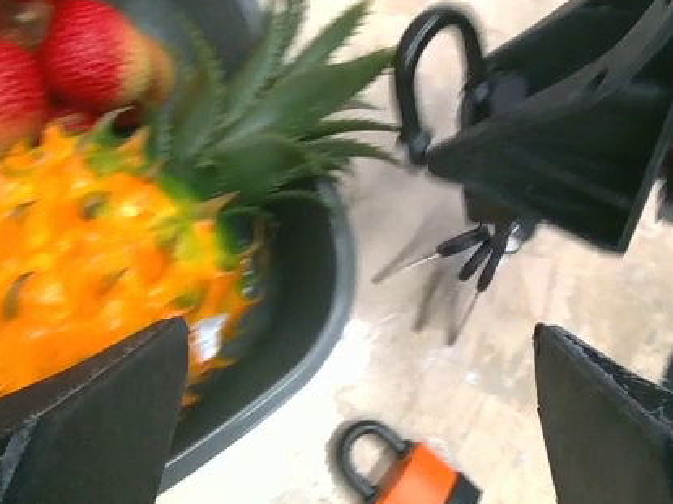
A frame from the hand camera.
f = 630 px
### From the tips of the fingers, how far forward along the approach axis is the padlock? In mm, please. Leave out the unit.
20

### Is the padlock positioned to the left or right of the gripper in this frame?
right

